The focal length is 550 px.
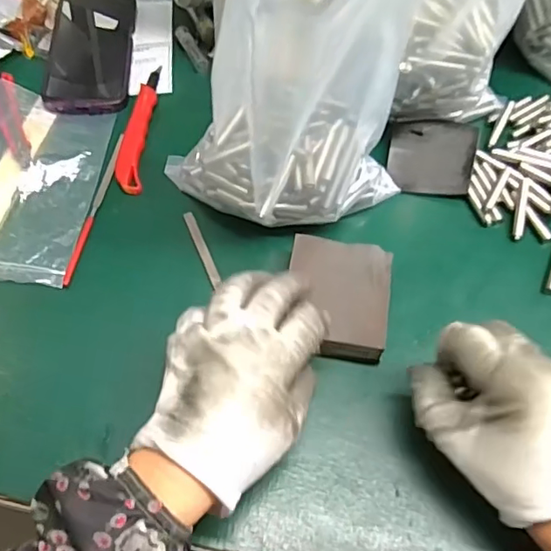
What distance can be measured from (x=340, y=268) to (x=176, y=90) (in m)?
0.263

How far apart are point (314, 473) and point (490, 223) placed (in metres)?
0.240

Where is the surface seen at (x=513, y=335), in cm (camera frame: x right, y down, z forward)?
(12.5, 3.3, 30.8)

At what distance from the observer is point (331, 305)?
1.199 ft

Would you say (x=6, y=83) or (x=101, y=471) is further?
(x=6, y=83)

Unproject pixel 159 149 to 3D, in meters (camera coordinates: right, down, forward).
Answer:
(-0.104, -0.111, 0.482)

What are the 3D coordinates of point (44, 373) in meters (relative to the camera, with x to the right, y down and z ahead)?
(-0.164, 0.069, 0.370)

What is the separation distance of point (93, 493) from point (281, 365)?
115 millimetres

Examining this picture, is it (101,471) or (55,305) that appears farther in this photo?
(55,305)

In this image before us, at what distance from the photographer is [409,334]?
1.270 ft

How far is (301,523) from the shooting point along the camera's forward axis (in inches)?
12.33

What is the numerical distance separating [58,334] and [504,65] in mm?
475

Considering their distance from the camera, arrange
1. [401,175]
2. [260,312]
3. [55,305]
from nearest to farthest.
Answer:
[260,312]
[55,305]
[401,175]

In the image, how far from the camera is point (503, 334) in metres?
0.310

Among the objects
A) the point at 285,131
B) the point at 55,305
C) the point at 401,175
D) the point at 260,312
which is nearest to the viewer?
the point at 260,312

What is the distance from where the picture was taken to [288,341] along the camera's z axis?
30.5cm

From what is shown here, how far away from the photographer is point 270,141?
0.358 m

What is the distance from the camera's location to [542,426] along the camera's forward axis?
0.278 m

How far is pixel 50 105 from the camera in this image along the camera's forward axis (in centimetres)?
49.4

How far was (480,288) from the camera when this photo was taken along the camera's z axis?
415 mm

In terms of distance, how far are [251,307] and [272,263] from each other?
0.113 m

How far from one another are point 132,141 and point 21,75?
0.185 metres
